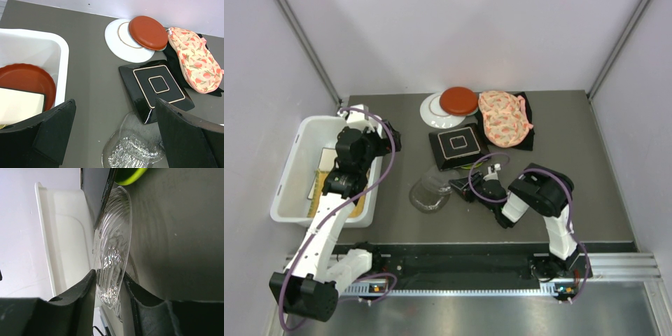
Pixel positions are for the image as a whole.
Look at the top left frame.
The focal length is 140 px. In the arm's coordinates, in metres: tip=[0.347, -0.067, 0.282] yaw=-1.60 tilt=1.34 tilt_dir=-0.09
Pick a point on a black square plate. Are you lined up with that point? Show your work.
Black square plate: at (157, 87)
Where the gripper would land, going straight down: (90, 131)
Error right in the picture ≈ 0.200 m
Error up in the picture ≈ 0.139 m
Picture right, in the arm's axes = (cos(yaw), sin(yaw)) = (cos(-1.60), sin(-1.60)) = (-0.029, -1.000)
Picture up, in the arm's axes = (-sin(yaw), cos(yaw)) = (1.000, -0.029)
Move = error right · picture right + error up · picture up = 0.200 · (-0.029, -1.000) + 0.139 · (1.000, -0.029) = (0.133, -0.204) m
New position = tip + move = (0.347, -0.067) + (0.133, -0.204) = (0.480, -0.271) m
Distance to move = √(0.133² + (-0.204)²) = 0.244 m
Lined up (within 0.02 m)? 0.244 ≥ 0.02, so no
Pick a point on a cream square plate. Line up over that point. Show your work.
Cream square plate: at (19, 105)
Where the gripper would land, going straight down: (90, 131)
Error right in the picture ≈ -0.175 m
Error up in the picture ≈ 0.045 m
Picture right, in the arm's axes = (cos(yaw), sin(yaw)) = (cos(-1.60), sin(-1.60)) = (-0.029, -1.000)
Picture up, in the arm's axes = (-sin(yaw), cos(yaw)) = (1.000, -0.029)
Move = error right · picture right + error up · picture up = -0.175 · (-0.029, -1.000) + 0.045 · (1.000, -0.029) = (0.050, 0.174) m
New position = tip + move = (0.347, -0.067) + (0.050, 0.174) = (0.397, 0.107) m
Distance to move = √(0.050² + 0.174²) = 0.181 m
Lined up already (within 0.02 m)? 0.181 ≥ 0.02, so no
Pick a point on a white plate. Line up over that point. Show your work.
White plate: at (119, 42)
Where the gripper would land, going straight down: (90, 131)
Error right in the picture ≈ 0.073 m
Error up in the picture ≈ 0.307 m
Picture right, in the arm's axes = (cos(yaw), sin(yaw)) = (cos(-1.60), sin(-1.60)) = (-0.029, -1.000)
Picture up, in the arm's axes = (-sin(yaw), cos(yaw)) = (1.000, -0.029)
Move = error right · picture right + error up · picture up = 0.073 · (-0.029, -1.000) + 0.307 · (1.000, -0.029) = (0.305, -0.082) m
New position = tip + move = (0.347, -0.067) + (0.305, -0.082) = (0.652, -0.149) m
Distance to move = √(0.305² + (-0.082)²) = 0.316 m
Lined up already (within 0.02 m)? 0.316 ≥ 0.02, so no
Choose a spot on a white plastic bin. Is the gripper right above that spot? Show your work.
White plastic bin: at (63, 52)
Where the gripper would land, going straight down: (90, 131)
Error right in the picture ≈ -0.085 m
Error up in the picture ≈ 0.136 m
Picture right, in the arm's axes = (cos(yaw), sin(yaw)) = (cos(-1.60), sin(-1.60)) = (-0.029, -1.000)
Picture up, in the arm's axes = (-sin(yaw), cos(yaw)) = (1.000, -0.029)
Move = error right · picture right + error up · picture up = -0.085 · (-0.029, -1.000) + 0.136 · (1.000, -0.029) = (0.138, 0.081) m
New position = tip + move = (0.347, -0.067) + (0.138, 0.081) = (0.485, 0.014) m
Distance to move = √(0.138² + 0.081²) = 0.160 m
Lined up (within 0.02 m)? 0.160 ≥ 0.02, so no
